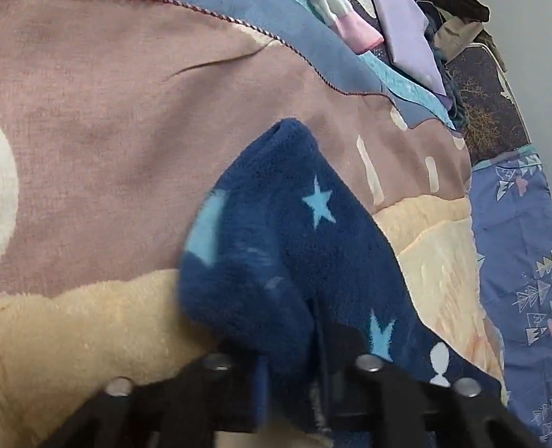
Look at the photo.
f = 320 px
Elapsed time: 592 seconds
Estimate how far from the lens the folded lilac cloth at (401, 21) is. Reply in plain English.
Estimated at 51.1 cm.
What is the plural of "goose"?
Geese
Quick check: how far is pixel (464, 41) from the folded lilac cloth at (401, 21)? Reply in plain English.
75.6 cm or so.
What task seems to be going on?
A gripper seems to be handling a piece of dark blue fabric, perhaps to move or fold it.
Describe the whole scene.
A close, tilted view shows a navy cloth with light blue stars lying on a brownish-pink and tan patterned fabric. Blurry dark gripper parts are at the bottom edge. More cloth items are piled at the top right, and a blue patterned fabric is on the right.
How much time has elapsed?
592 seconds
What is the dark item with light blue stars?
It is a piece of soft navy fabric, possibly a garment or cloth.
